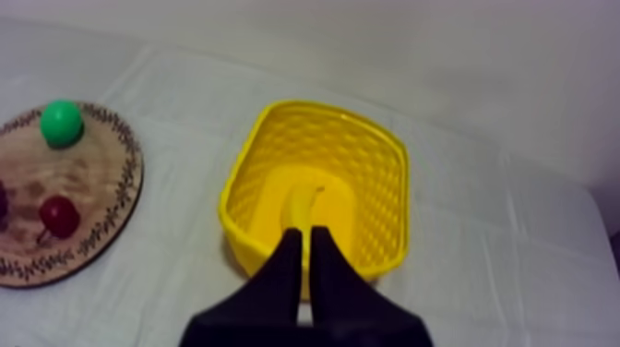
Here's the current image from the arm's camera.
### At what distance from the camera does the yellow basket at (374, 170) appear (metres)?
0.451 m

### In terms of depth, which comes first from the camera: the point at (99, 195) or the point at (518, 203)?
The point at (99, 195)

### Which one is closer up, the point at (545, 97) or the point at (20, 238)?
The point at (20, 238)

